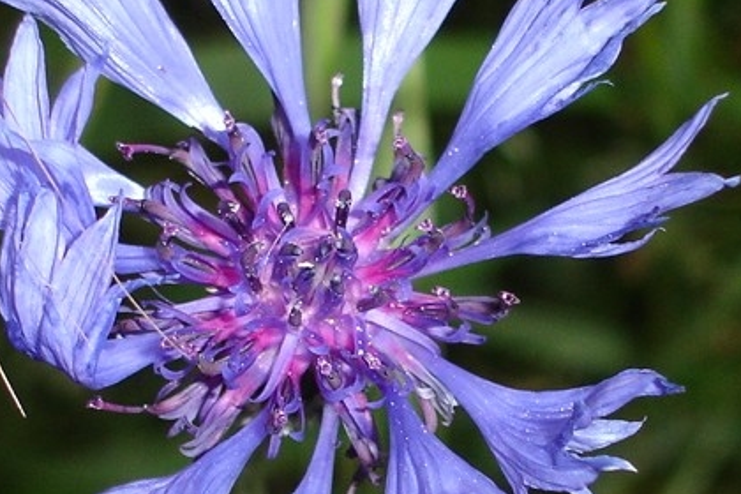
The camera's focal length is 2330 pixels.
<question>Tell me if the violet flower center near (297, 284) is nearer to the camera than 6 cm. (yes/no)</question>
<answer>no</answer>
